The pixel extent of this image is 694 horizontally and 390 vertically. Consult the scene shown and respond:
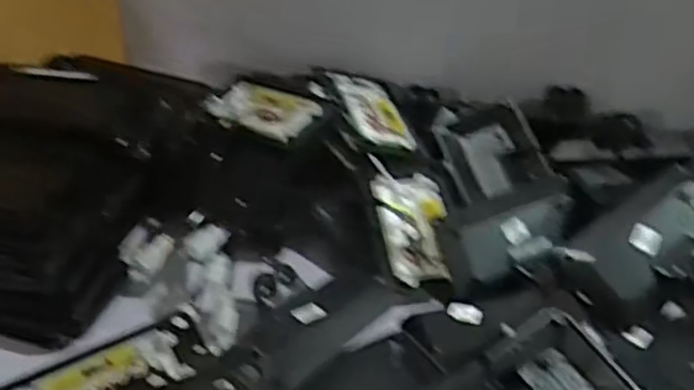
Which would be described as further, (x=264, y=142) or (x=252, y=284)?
(x=264, y=142)

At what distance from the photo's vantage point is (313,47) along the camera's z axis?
109.4 centimetres

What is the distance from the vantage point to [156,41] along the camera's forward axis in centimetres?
94.3

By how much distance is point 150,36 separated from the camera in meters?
0.94

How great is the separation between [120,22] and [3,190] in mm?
412

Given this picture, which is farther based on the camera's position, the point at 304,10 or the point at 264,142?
the point at 304,10

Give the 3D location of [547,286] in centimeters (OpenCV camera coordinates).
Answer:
(17.0, 7.8, 60.4)

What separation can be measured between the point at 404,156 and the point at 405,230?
3.76 inches

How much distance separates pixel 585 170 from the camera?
2.381 feet

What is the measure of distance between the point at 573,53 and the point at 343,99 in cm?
37.8

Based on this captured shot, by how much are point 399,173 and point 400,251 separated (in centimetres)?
8.9

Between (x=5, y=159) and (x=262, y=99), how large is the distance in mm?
272

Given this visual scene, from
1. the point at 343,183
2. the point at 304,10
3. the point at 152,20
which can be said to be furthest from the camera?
the point at 304,10

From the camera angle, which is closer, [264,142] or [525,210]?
[525,210]

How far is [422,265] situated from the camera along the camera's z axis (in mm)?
652

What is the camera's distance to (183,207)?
2.250 ft

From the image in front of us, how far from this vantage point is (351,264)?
0.65 metres

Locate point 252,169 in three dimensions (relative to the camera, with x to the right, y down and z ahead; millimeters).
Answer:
(-94, -25, 709)

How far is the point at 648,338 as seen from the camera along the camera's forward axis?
23.07 inches

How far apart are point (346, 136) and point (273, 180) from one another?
9.8 cm

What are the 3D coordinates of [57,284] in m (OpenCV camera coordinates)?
(-0.220, 0.068, 0.543)

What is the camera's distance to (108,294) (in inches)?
23.20

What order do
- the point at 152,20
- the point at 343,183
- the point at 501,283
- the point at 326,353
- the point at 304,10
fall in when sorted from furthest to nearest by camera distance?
the point at 304,10 → the point at 152,20 → the point at 343,183 → the point at 501,283 → the point at 326,353
